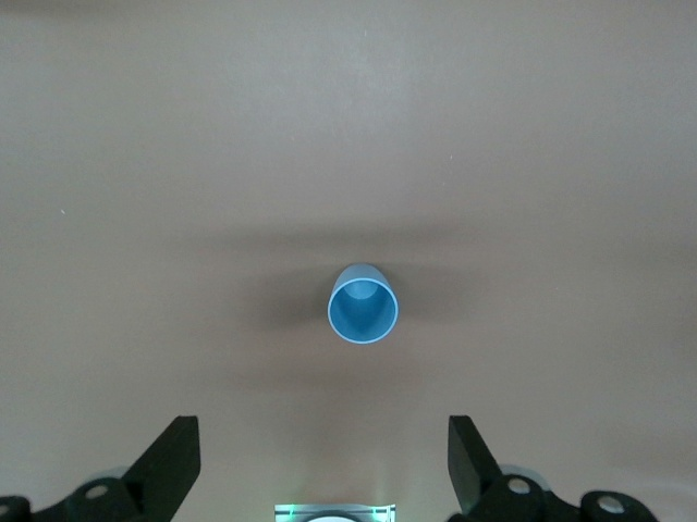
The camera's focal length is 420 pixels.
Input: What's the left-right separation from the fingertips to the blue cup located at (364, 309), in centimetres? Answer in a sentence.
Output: The sideways correction needed to align the end effector with the blue cup located at (364, 309) is 2.6 centimetres to the right.
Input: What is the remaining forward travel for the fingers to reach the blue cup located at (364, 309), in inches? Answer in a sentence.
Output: The axial distance from the jaws to the blue cup located at (364, 309) is 15.2 inches.
